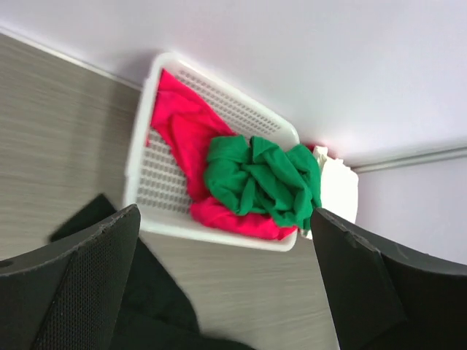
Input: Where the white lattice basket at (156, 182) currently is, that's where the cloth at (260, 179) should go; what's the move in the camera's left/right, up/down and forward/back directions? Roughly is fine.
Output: 17 centimetres to the left, 1 centimetre down, 1 centimetre back.
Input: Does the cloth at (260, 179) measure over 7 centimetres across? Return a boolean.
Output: True
